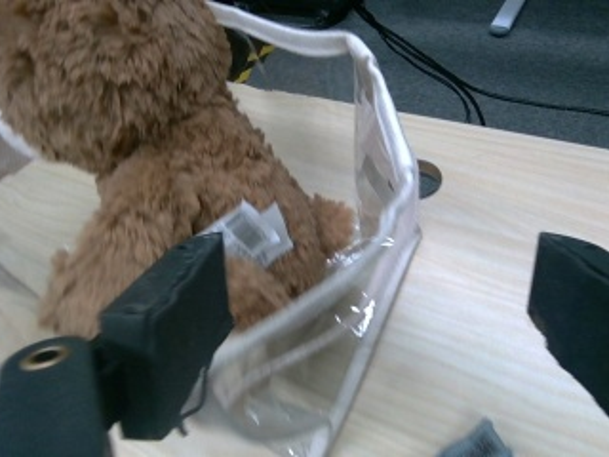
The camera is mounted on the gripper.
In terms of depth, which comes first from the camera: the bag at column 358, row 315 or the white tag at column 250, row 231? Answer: white tag
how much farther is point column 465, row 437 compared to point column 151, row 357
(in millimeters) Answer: 190
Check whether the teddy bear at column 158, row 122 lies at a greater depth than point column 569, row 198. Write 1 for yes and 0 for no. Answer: 0
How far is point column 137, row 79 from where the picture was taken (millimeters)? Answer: 229
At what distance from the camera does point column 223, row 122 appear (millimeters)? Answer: 255
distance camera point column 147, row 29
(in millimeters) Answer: 226
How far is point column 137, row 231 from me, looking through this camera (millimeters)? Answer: 225
